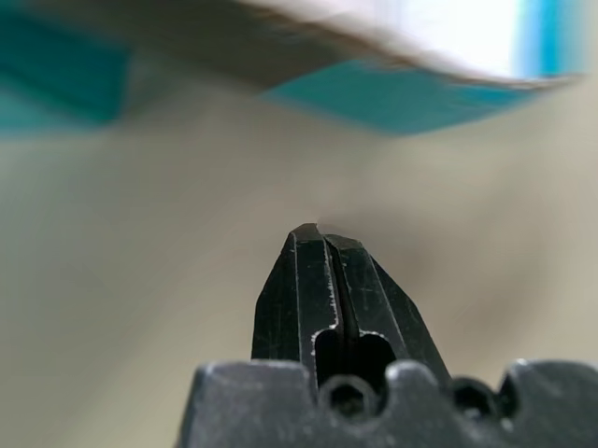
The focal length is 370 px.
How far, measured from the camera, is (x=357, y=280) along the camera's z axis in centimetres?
7.1

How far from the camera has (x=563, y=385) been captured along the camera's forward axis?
0.164 ft

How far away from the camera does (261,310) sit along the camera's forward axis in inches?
2.66

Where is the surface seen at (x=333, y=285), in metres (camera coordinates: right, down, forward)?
(0.007, 0.012, 0.069)

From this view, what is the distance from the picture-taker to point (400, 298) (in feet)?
0.23

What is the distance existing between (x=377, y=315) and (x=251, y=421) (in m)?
0.03

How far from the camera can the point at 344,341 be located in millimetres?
63

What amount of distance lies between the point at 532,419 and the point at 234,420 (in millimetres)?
38

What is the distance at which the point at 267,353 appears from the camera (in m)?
0.06

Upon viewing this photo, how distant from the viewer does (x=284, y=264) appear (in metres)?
0.07

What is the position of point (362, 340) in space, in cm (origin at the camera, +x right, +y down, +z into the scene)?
(1.1, 2.0, 6.2)

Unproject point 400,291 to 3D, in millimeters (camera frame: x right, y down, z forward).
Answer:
(20, 13, 71)

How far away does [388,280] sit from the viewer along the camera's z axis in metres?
0.07

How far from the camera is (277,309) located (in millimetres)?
66

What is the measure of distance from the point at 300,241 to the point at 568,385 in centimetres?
5.1

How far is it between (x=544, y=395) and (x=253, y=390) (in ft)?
0.13
